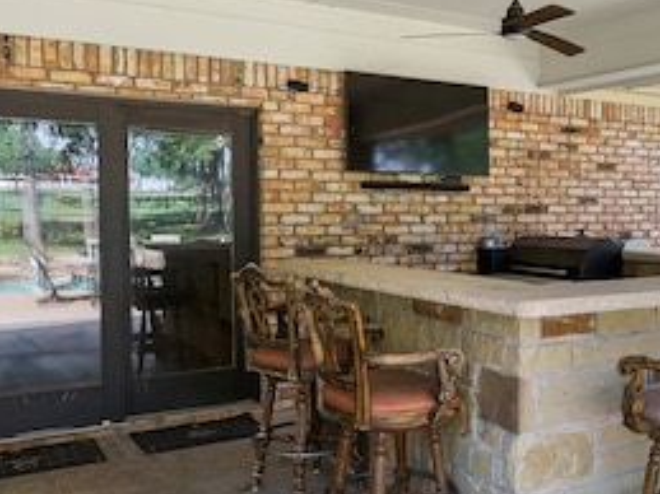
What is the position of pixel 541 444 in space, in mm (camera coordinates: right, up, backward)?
(806, -750, -2872)

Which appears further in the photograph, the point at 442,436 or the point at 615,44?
the point at 615,44

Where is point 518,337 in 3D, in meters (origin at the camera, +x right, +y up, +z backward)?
(0.70, -0.34, -2.82)

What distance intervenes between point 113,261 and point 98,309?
0.31m

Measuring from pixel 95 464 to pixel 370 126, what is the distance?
2.81 m

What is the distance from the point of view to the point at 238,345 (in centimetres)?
554

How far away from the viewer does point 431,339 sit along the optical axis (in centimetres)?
344

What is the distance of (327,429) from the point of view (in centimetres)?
450

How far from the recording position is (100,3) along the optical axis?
5049 mm

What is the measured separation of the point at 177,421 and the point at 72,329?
857mm

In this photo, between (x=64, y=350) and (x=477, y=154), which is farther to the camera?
(x=477, y=154)

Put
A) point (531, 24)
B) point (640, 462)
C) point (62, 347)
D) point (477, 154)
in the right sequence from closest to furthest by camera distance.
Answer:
point (640, 462) → point (531, 24) → point (62, 347) → point (477, 154)

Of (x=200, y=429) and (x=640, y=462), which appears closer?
(x=640, y=462)

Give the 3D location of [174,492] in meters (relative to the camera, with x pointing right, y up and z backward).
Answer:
(-0.72, -1.21, -4.07)

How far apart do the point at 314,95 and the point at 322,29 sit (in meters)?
0.47

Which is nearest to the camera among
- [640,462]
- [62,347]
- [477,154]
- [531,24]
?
[640,462]

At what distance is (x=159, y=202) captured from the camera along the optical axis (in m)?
5.28

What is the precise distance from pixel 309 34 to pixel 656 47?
7.95 ft

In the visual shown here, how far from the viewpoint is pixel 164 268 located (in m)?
5.33

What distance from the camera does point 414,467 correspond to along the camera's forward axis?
12.0 feet

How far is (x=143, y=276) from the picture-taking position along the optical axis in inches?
208

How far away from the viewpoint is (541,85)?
6.39 m

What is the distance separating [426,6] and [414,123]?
0.87 meters
